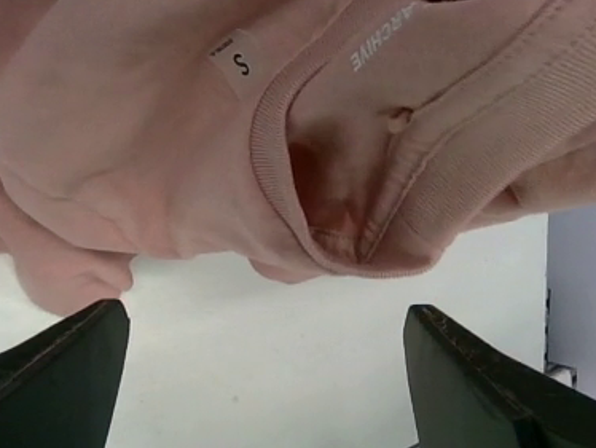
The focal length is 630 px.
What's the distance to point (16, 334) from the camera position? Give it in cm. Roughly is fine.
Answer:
It's 31 cm away.
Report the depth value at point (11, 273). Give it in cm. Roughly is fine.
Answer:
Looks like 30 cm.
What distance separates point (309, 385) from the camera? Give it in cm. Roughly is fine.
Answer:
Depth: 44 cm.
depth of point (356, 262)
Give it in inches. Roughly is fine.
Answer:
7 in from the camera.
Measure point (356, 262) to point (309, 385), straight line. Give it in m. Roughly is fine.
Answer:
0.28 m or so.
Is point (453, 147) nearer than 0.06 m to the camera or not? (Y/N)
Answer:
N.
